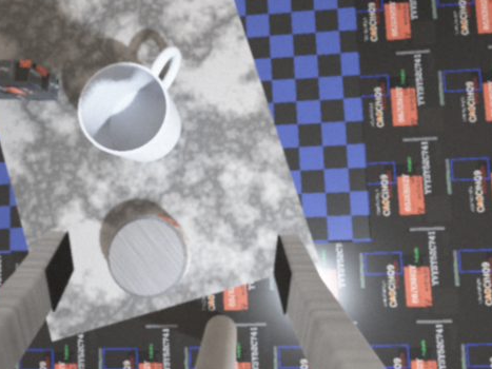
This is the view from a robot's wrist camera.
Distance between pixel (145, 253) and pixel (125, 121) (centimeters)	15
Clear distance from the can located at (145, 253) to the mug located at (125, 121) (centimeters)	6
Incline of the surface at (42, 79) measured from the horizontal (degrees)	90
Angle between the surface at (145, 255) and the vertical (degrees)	90
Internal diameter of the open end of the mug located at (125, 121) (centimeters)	8
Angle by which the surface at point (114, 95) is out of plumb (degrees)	2
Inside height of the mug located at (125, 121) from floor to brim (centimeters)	8
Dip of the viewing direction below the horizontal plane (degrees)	87
